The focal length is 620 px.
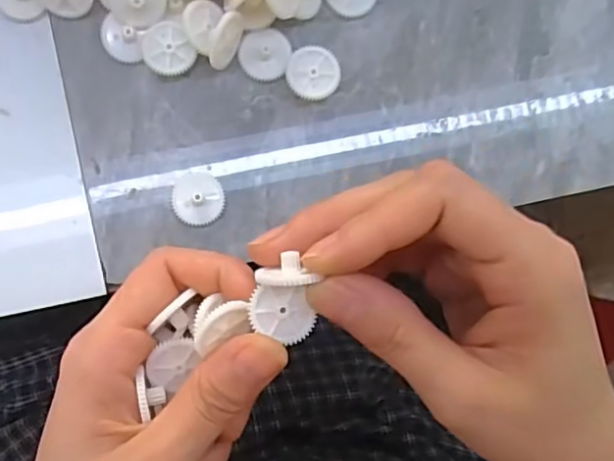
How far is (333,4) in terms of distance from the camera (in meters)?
0.267

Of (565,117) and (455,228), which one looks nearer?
(455,228)

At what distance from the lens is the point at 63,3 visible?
0.245 m

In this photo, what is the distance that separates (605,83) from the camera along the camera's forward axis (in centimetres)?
28.4

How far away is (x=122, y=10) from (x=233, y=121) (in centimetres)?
6.1

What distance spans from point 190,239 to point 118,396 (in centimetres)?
7.8

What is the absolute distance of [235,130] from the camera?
10.18 inches

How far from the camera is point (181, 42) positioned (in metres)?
0.249

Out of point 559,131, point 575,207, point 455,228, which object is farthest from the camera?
point 575,207

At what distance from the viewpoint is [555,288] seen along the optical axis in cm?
18.4

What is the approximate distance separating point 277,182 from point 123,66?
79mm

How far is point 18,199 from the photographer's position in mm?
245

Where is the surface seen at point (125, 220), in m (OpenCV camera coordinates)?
(-0.075, -0.004, 0.249)

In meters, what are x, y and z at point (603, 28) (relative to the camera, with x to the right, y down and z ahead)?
(0.128, -0.087, 0.287)

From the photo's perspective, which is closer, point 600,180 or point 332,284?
point 332,284

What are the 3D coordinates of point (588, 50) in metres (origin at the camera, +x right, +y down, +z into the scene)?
(0.121, -0.078, 0.285)

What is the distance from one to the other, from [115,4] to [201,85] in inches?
1.78

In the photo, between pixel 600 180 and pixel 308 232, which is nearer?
pixel 308 232

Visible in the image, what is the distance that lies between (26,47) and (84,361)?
135 millimetres

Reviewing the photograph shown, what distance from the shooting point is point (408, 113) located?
0.888 ft

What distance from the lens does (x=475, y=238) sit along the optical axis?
0.181 meters

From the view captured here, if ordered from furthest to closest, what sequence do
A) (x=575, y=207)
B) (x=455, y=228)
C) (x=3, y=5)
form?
(x=575, y=207) > (x=3, y=5) > (x=455, y=228)

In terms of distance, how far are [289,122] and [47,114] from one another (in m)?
0.099
